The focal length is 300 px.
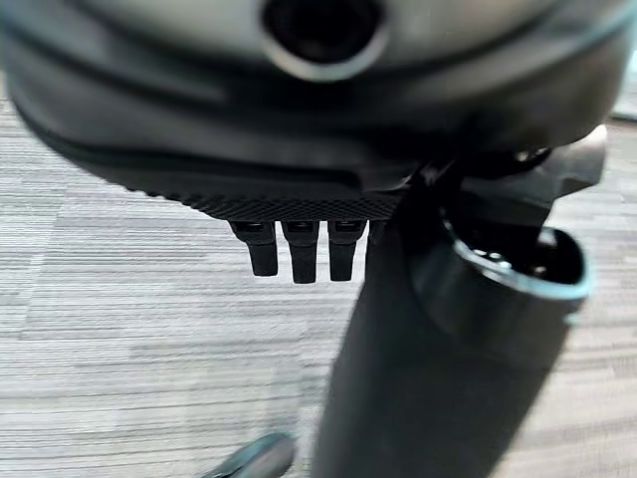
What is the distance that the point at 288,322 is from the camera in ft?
1.989

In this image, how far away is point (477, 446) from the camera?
0.214 ft

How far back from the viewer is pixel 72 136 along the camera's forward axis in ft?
0.178

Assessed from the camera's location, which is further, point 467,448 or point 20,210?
point 20,210

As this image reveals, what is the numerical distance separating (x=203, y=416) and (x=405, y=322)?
0.588 m

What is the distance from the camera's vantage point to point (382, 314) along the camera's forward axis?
3.21 inches

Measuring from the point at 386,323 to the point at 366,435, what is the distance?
1.70 inches

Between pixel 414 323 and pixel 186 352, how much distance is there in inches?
23.67

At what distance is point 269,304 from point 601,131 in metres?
0.599

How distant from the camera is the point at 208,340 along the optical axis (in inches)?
22.80

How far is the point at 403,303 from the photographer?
0.075 m

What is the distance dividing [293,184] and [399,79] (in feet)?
0.095

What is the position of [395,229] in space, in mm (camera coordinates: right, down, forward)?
(16, -5, 76)

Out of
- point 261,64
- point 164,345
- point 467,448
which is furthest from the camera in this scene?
point 164,345

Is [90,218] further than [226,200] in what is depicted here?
Yes

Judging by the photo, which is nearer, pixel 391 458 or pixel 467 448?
pixel 467 448

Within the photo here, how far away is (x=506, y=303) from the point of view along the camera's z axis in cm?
6.1

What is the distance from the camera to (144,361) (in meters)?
0.553

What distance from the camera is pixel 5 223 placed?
1.984ft

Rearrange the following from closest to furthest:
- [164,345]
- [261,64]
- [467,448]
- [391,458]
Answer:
[261,64], [467,448], [391,458], [164,345]

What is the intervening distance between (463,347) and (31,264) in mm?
814

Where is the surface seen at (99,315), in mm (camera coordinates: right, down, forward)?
(-445, 123, 575)

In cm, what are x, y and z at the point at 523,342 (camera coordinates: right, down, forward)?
(3.9, 1.9, 6.3)
